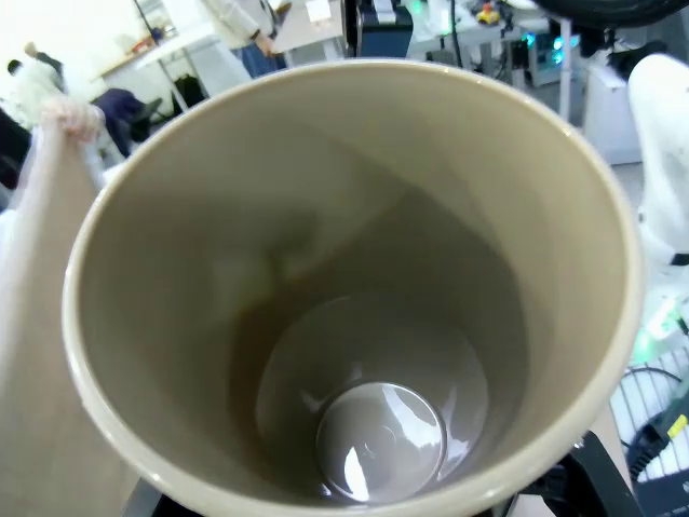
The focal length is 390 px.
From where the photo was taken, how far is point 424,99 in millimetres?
89

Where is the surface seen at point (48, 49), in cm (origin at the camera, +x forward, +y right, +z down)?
(362.1, -395.3, -281.9)

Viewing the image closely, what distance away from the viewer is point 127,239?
0.078m

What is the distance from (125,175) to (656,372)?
691mm

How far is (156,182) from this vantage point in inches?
3.28

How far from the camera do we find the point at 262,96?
90 millimetres

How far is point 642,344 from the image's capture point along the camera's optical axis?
49.0cm

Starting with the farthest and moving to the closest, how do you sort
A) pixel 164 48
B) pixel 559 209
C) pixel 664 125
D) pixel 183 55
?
pixel 183 55 > pixel 164 48 > pixel 664 125 > pixel 559 209

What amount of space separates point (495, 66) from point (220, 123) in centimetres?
252.8

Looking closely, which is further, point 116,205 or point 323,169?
point 323,169

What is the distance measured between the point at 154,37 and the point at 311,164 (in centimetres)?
414.9

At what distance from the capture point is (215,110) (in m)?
0.087

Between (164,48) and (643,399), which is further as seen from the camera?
(164,48)

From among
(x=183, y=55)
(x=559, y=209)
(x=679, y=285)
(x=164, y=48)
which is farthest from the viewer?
(x=183, y=55)

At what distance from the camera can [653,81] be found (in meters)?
0.353

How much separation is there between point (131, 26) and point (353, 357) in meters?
5.434

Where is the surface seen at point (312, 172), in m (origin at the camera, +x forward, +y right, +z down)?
(0.106, -0.009, -0.024)

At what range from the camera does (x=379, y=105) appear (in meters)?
0.094

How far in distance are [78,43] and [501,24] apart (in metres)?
5.066

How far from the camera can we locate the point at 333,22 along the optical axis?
1522 millimetres

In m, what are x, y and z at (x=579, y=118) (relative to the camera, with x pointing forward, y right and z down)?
(2.089, 1.494, -0.898)

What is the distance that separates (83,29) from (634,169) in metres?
5.837

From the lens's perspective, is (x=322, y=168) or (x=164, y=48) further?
(x=164, y=48)
